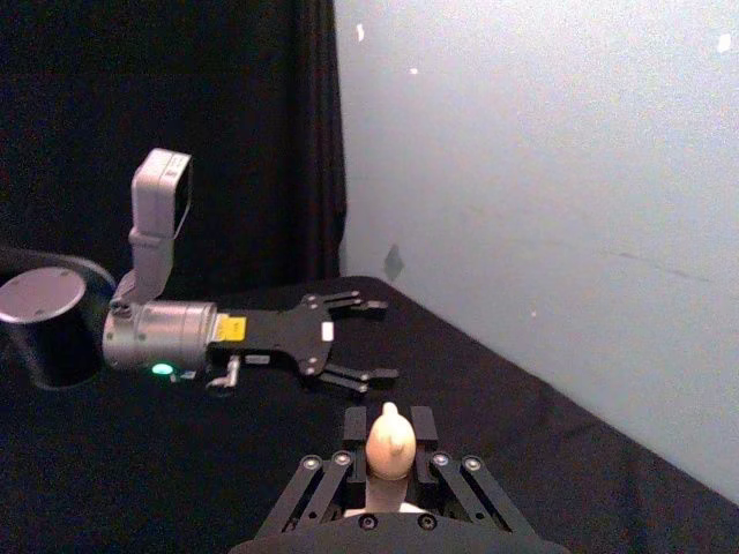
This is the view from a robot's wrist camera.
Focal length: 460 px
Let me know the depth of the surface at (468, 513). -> The camera is 11.4 cm from the surface at (468, 513).
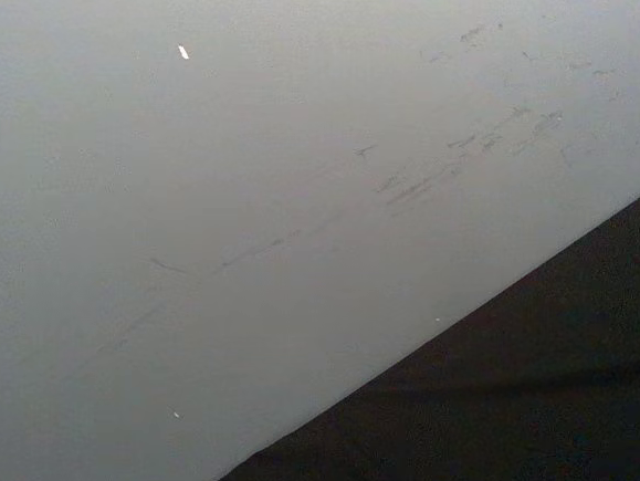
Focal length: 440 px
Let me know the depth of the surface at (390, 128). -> The camera is 41.3 cm from the surface at (390, 128).
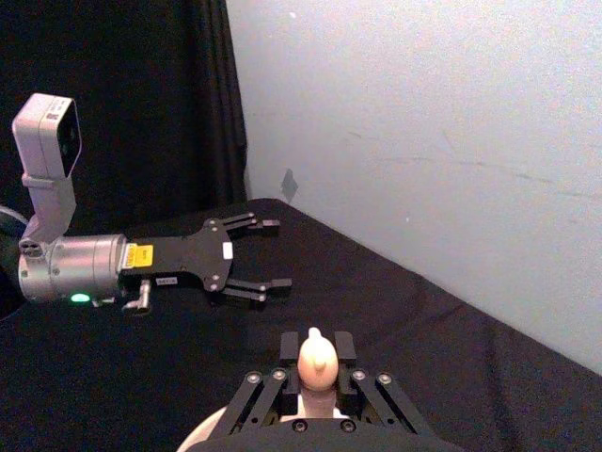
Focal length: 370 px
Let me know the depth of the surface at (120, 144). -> The camera is 83.5 cm from the surface at (120, 144).
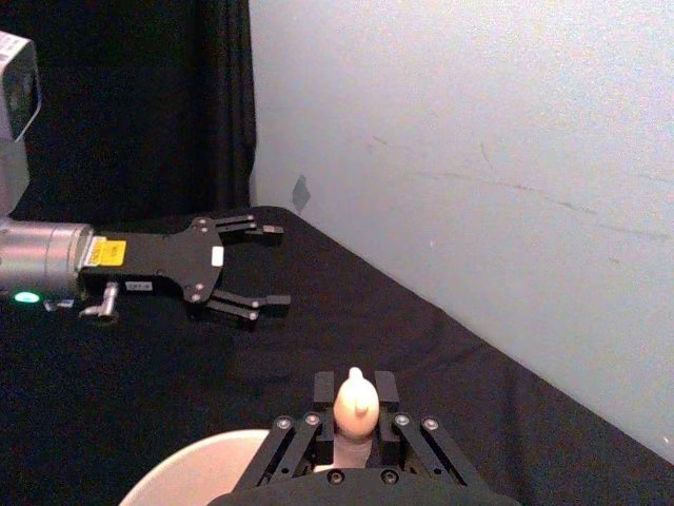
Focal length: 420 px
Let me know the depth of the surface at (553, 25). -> The camera is 35.6 cm from the surface at (553, 25).
